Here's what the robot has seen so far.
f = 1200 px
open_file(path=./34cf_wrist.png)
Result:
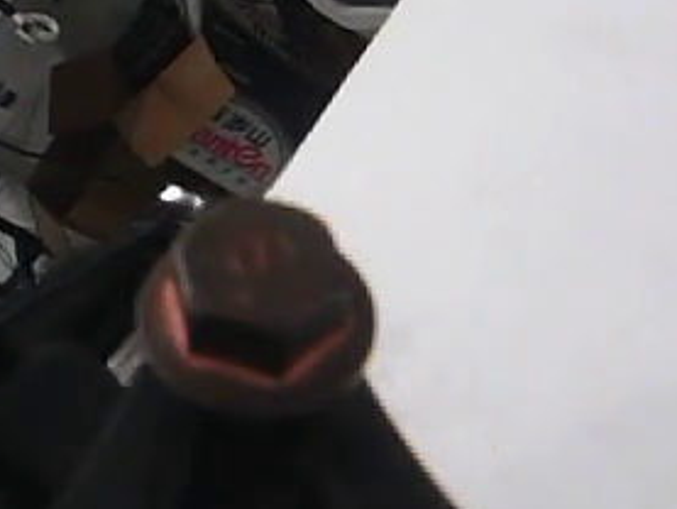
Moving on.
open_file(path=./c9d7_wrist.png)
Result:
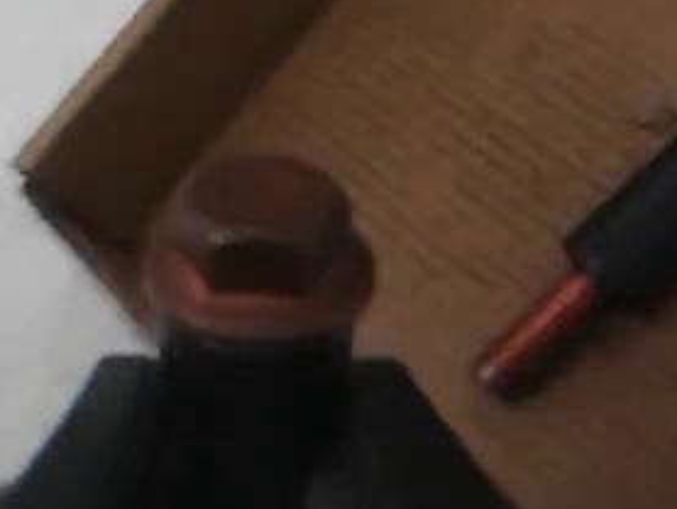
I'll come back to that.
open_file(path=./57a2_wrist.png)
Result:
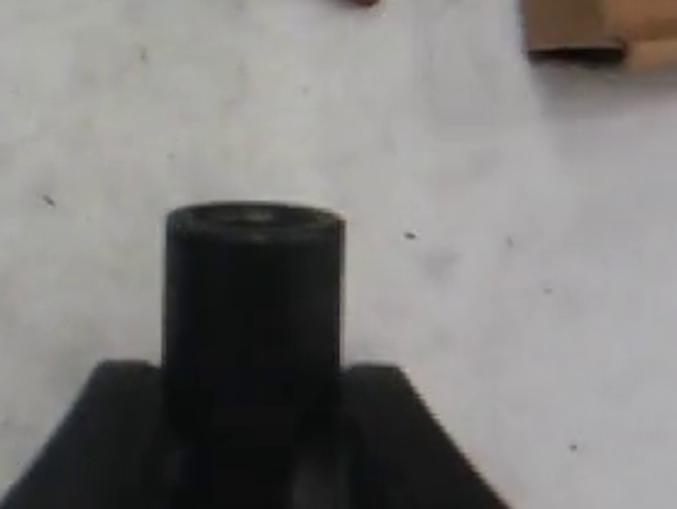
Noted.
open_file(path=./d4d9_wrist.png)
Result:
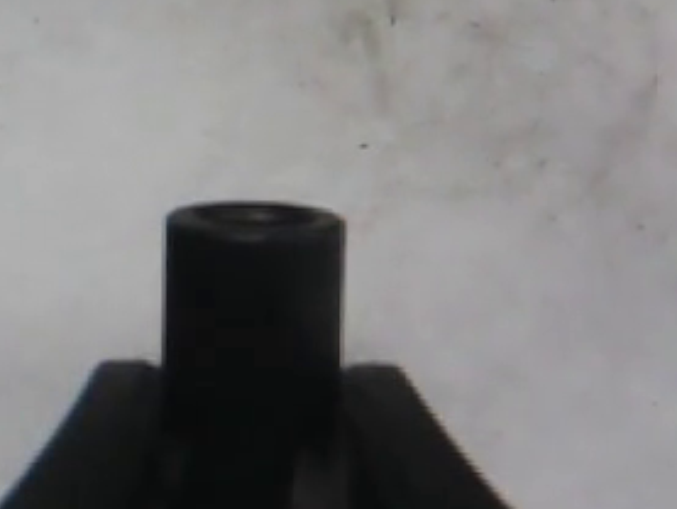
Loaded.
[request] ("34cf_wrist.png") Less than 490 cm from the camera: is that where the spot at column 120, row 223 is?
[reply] Yes.
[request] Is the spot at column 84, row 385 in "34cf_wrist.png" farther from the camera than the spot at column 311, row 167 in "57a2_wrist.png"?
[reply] No.
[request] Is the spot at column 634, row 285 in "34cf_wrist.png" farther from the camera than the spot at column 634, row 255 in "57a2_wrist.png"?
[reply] Yes.
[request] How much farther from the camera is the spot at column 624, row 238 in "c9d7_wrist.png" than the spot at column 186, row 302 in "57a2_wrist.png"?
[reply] 10.4 cm.
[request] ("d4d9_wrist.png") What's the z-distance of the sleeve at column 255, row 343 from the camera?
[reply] 11.2 cm.
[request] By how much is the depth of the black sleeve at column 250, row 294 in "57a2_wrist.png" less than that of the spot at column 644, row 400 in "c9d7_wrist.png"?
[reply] 11.2 cm.
